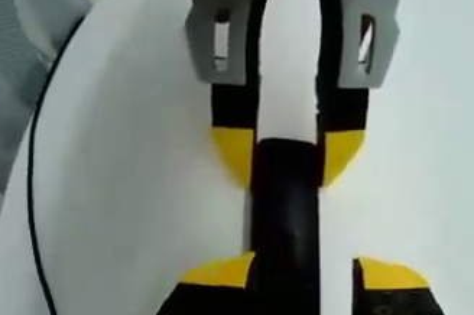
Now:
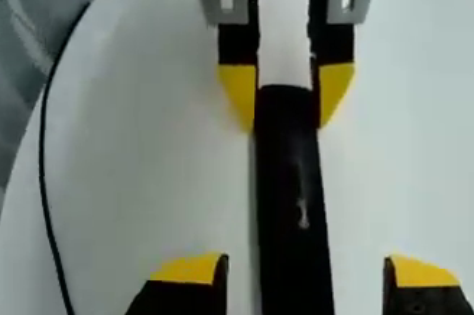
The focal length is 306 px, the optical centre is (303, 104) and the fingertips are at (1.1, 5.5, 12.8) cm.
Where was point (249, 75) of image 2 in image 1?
[245, 138]
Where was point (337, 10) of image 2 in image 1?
[351, 70]
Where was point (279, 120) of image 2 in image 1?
[278, 181]
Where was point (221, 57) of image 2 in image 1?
[215, 118]
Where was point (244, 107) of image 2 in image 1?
[240, 166]
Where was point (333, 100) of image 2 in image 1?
[338, 164]
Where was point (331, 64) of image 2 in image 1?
[339, 131]
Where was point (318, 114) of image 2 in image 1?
[321, 176]
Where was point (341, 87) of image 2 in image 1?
[349, 152]
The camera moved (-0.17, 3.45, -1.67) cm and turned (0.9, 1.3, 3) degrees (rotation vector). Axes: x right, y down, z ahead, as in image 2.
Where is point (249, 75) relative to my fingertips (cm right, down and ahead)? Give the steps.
Same point in image 1: (245, 138)
Lens distortion: small
With the camera's turn undone = (245, 138) rotated by (-0.9, -1.3, -3) degrees = (240, 146)
Shift in y = 146 - 75 = 71 px
Pixels from centre = 146 - 104 = 42 px
Depth = (focal length × move down - pixels from centre × move ahead) / shift = (306 × 3.45 - 42 × (-1.67)) / 71 = (1055.7 - (-70.14)) / 71 = 1125.84 / 71 = 15.9 cm
Right of the camera = (x - centre x) × depth / focal length = (249 - 303) × 15.9 / 306 = -2.8 cm
Down from the camera = (y - centre y) × depth / focal length = (75 - 104) × 15.9 / 306 = -1.5 cm
Offset = (right, down, depth) - fingertips = (-2.8, -1.5, 15.9) - (1.1, 5.5, 12.8) = (-3.9, -7.0, 3.1) cm
Is that point where the fingertips would close? no
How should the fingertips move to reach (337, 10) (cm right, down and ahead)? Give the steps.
Same point in image 1: (351, 70)
Lens distortion: small
With the camera's turn undone = (351, 70) rotated by (-0.9, -1.3, -3) degrees = (342, 73)
Shift in y = 73 - 10 = 63 px
Pixels from centre = 73 - 104 = -31 px
Depth = (focal length × move down - pixels from centre × move ahead) / shift = (306 × 3.45 - (-31) × (-1.67)) / 63 = (1055.7 - 51.77) / 63 = 1003.93 / 63 = 15.9 cm
Right of the camera ≈ 1.9 cm
Down from the camera ≈ -5.1 cm
Offset = (right, down, depth) - fingertips = (1.9, -5.1, 15.9) - (1.1, 5.5, 12.8) = (0.8, -10.6, 3.1) cm
Is that point where the fingertips would close? no
